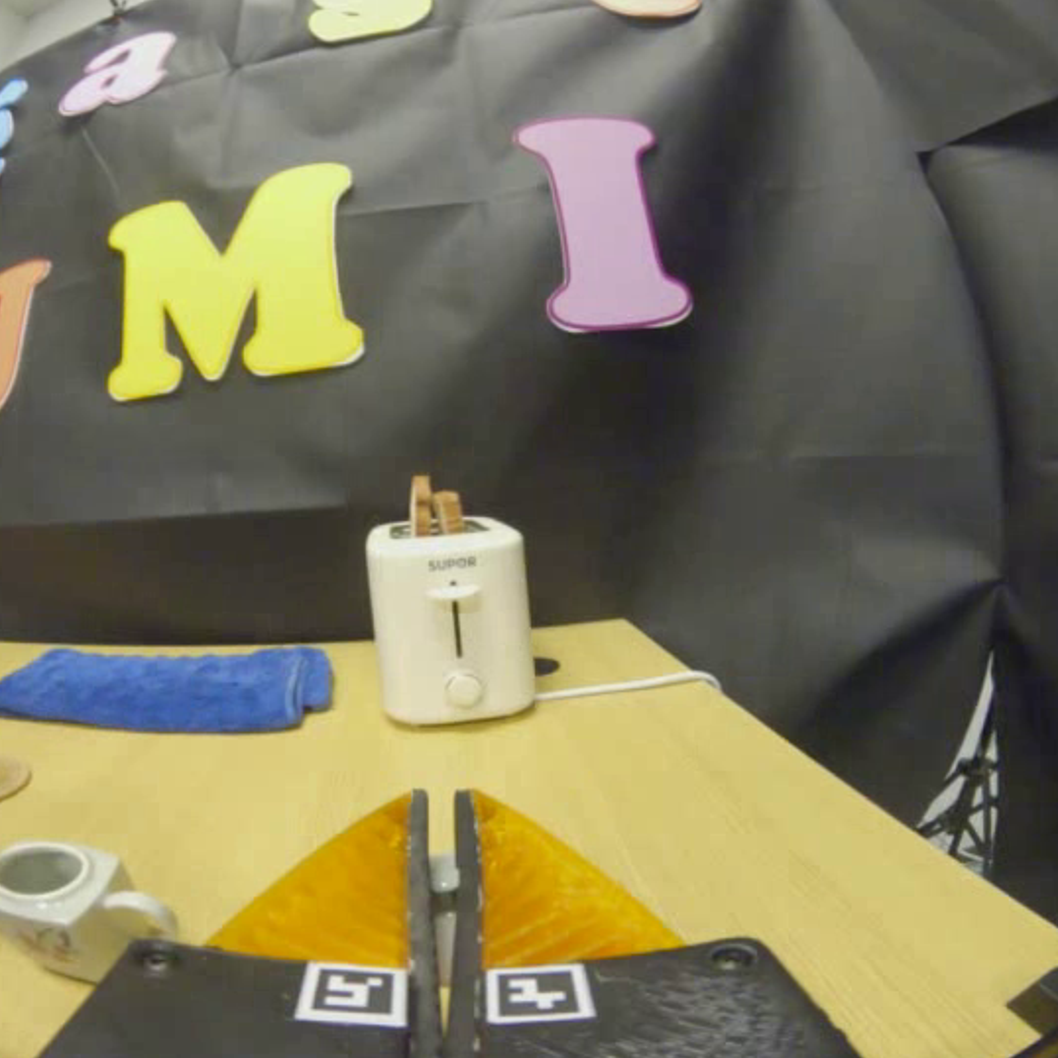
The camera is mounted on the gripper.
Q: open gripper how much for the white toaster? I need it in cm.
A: 11.9
